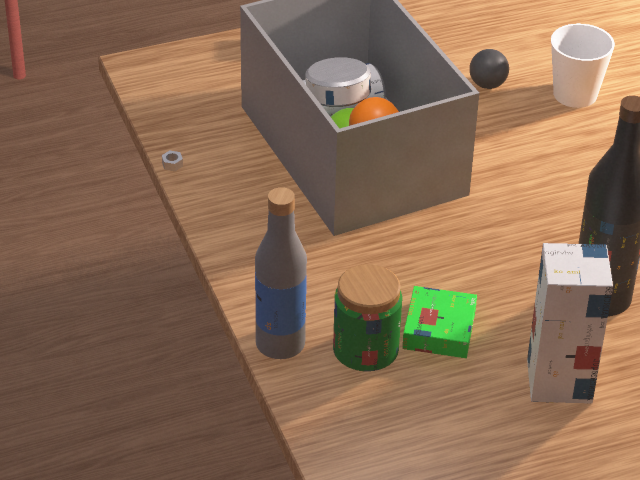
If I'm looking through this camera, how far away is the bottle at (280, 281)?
206 centimetres
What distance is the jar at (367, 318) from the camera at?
207 centimetres
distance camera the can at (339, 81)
230 centimetres
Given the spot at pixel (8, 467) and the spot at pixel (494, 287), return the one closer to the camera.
the spot at pixel (494, 287)
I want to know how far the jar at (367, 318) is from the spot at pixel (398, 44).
52 centimetres
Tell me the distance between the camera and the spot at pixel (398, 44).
244 centimetres
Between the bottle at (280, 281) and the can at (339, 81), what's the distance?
36 centimetres
